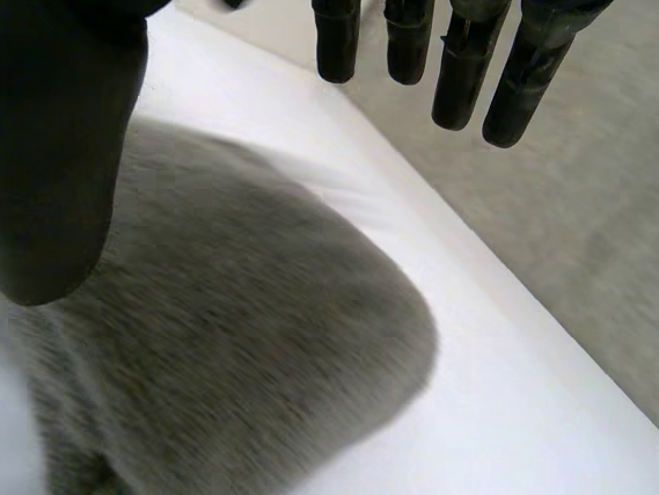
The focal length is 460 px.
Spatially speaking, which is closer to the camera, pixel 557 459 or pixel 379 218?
pixel 557 459

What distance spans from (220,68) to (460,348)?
426mm

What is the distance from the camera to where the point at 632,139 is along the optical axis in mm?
593

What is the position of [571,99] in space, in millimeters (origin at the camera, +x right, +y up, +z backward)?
(340, 208, -641)

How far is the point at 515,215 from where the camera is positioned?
68.7 cm

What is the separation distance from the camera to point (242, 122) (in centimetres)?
46.5

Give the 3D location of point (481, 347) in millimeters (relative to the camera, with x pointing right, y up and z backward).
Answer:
(138, -91, -419)

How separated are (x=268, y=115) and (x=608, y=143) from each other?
45.2cm

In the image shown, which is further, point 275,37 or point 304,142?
point 275,37

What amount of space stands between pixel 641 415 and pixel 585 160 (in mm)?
333

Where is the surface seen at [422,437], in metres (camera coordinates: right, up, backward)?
(0.055, -0.113, -0.274)

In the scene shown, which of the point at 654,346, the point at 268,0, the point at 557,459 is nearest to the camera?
the point at 557,459

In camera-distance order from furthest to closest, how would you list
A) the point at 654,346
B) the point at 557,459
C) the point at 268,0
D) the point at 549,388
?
the point at 268,0 → the point at 654,346 → the point at 549,388 → the point at 557,459

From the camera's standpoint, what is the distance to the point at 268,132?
1.596 ft

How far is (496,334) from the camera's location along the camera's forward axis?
462 mm

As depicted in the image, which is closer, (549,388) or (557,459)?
(557,459)

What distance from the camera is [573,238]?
636 mm

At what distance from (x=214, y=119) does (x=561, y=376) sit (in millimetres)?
443

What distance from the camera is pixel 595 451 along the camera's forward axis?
0.41 metres

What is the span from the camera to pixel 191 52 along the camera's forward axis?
54.0 centimetres

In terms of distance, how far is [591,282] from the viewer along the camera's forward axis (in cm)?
62.0

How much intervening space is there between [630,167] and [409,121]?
35.2 cm

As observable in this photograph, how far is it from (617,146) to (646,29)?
15.0cm
